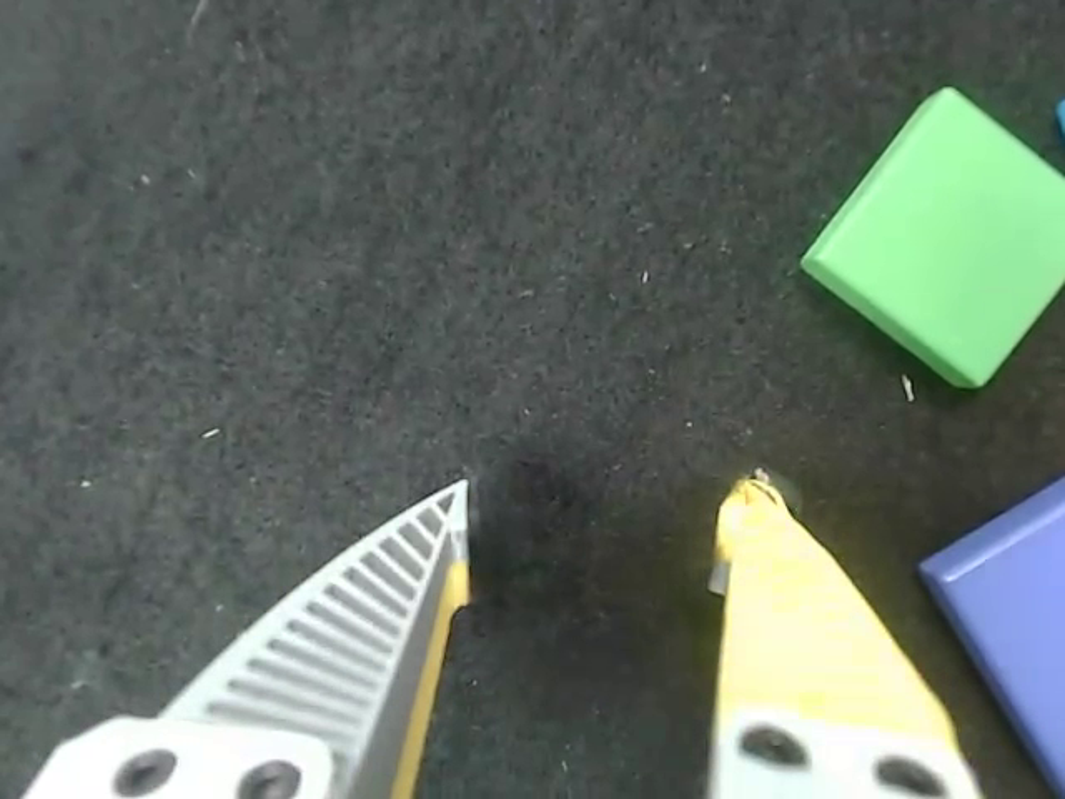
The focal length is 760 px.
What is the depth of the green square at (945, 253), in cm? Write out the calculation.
True span ≈ 3.5 cm
Opposite edges: (885, 332), (1028, 148)
Apparent span = sqrt((1028 - 885)^2 + (332 - 148)^2) = 233 px
Distance = focal length * true span / apparent span = 760 * 3.5 / 233 = 11.4 cm
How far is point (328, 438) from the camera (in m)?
0.132
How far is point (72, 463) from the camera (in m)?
0.133
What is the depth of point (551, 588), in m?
0.132
